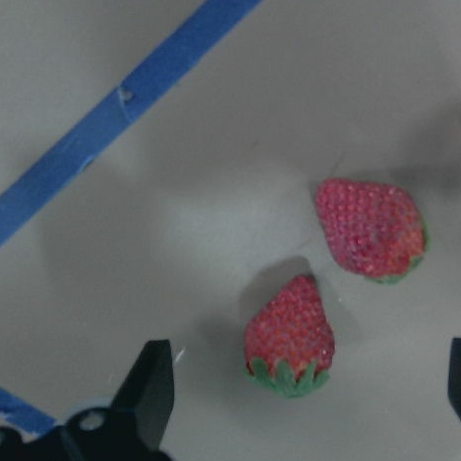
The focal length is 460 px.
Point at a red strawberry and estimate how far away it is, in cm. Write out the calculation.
Pixel: (372, 223)
Opposite edges: (322, 225), (426, 238)
Size in the image = sqrt((426 - 322)**2 + (238 - 225)**2) = 105 px
Actual size ~ 3.2 cm
Distance from the camera = focal length * actual size / size in the image = 460 * 3.2 / 105 = 14.0 cm
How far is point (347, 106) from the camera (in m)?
0.15
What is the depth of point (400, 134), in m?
0.16
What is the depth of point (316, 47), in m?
0.14
